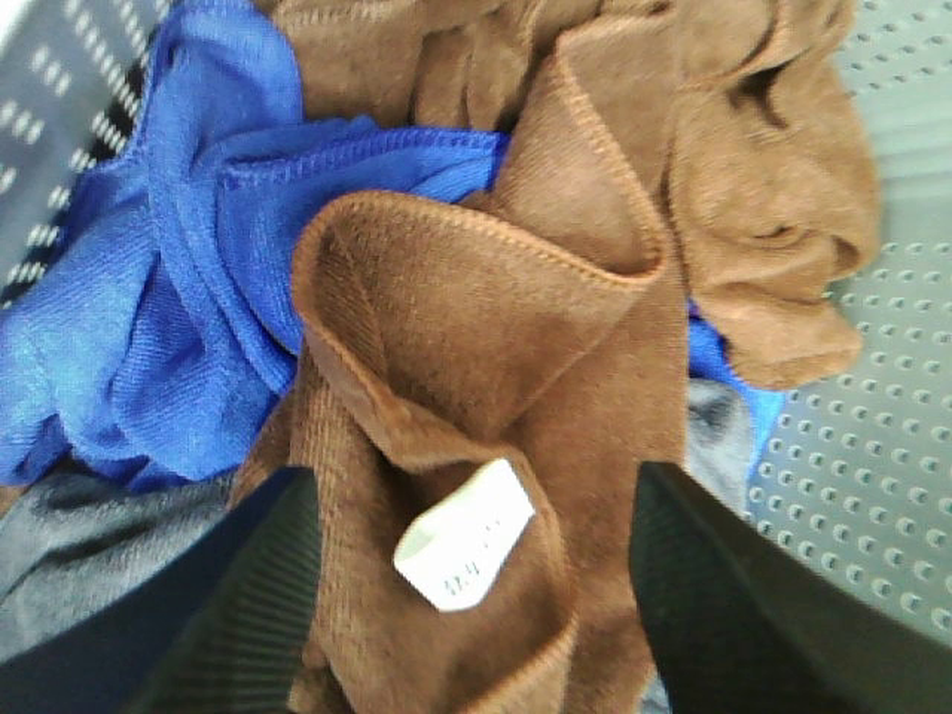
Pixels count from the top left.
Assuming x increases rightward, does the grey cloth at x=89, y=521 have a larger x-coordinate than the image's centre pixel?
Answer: No
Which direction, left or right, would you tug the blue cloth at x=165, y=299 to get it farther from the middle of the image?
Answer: Left
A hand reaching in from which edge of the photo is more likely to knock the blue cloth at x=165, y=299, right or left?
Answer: Left
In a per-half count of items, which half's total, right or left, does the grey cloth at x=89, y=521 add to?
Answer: Left
